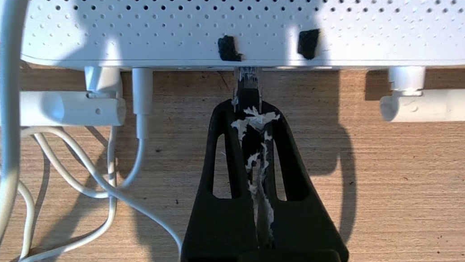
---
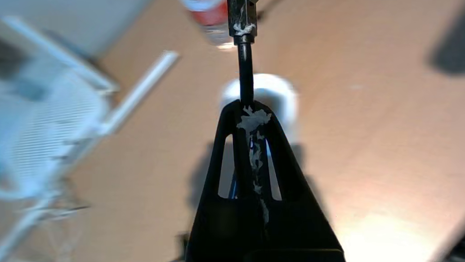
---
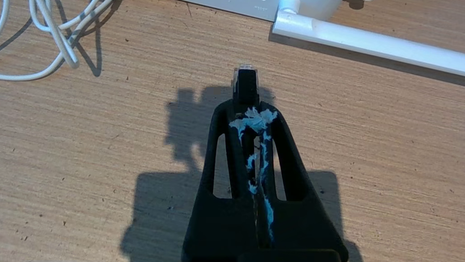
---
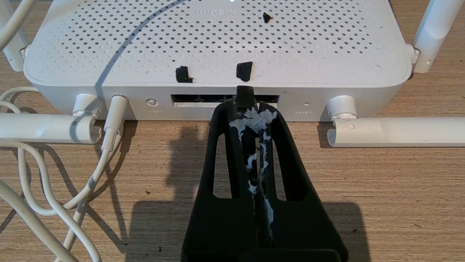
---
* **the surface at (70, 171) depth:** 6.1 in
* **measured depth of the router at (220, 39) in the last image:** 5.9 in
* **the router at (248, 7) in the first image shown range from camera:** 4.0 in
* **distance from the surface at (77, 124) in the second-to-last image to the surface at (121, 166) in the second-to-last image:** 1.4 in
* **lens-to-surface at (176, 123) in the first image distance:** 5.6 in
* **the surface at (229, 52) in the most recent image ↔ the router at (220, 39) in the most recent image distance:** 0.4 in
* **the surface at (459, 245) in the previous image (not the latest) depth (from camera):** 6.5 in
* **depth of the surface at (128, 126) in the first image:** 5.5 in
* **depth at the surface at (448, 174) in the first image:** 6.4 in
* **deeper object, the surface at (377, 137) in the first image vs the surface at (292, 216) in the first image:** the surface at (377, 137) in the first image
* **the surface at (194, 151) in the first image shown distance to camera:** 5.7 in
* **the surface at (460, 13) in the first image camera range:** 4.4 in
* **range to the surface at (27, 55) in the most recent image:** 5.8 in
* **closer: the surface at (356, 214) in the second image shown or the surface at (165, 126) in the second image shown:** the surface at (356, 214) in the second image shown
